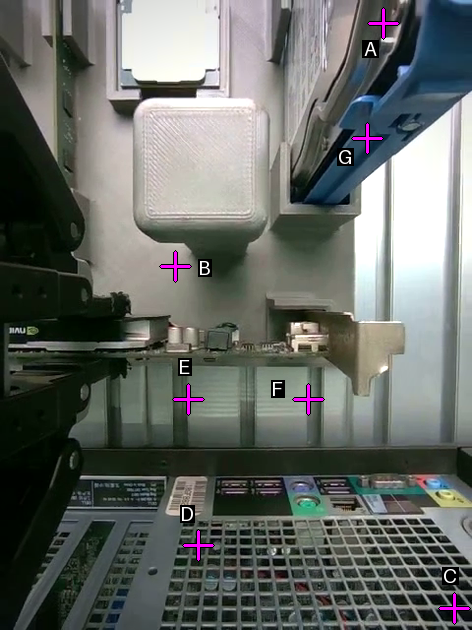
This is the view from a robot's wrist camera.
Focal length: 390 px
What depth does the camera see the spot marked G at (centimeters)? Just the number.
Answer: 10.5
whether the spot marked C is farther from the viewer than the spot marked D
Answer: no
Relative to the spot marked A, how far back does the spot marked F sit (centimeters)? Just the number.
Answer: 14.9
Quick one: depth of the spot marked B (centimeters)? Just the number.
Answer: 21.8
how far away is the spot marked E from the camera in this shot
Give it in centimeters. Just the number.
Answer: 22.6
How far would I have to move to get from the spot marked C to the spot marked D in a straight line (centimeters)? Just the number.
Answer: 9.1
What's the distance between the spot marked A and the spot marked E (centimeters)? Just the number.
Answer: 19.2
